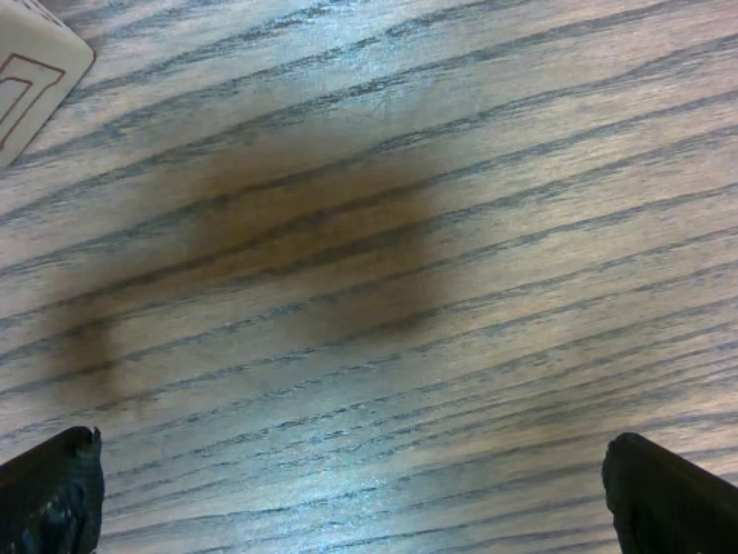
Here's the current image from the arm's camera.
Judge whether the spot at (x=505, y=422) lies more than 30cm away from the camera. no
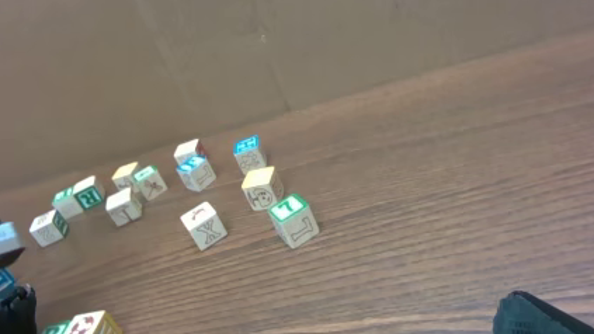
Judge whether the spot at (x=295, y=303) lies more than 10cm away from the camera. yes
